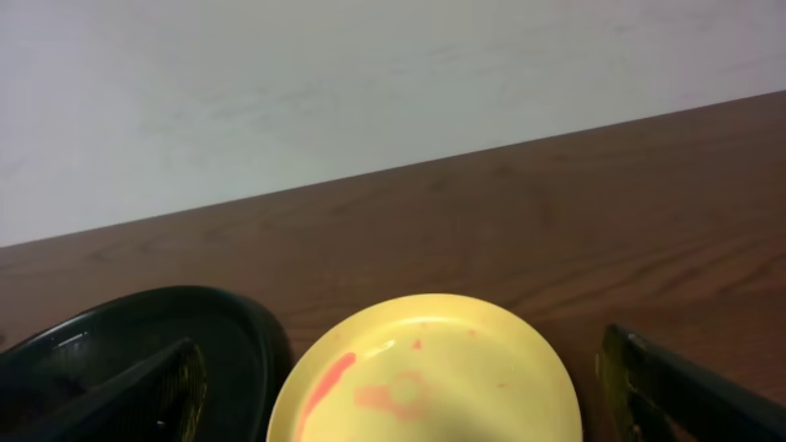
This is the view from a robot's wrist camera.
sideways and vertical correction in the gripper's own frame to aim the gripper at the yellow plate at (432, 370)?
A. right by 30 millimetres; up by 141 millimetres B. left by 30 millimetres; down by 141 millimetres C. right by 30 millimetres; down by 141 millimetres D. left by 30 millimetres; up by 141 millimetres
C. right by 30 millimetres; down by 141 millimetres
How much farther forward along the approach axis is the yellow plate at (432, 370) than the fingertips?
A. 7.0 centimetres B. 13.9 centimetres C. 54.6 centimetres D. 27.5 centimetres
B. 13.9 centimetres
